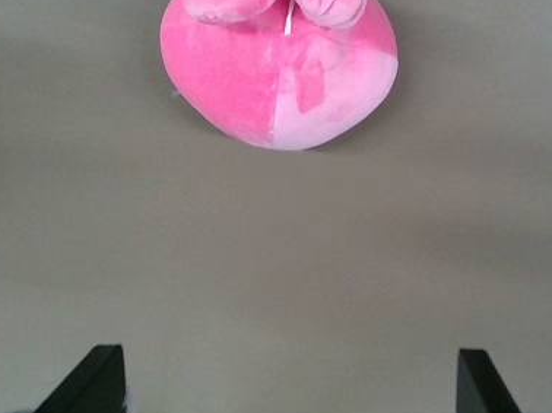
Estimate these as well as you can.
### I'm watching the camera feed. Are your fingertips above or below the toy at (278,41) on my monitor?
Below

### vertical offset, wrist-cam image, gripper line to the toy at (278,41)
Up 4.4 inches

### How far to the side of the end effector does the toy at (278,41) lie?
Left 1.0 inches

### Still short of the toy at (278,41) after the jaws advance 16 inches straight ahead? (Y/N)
N

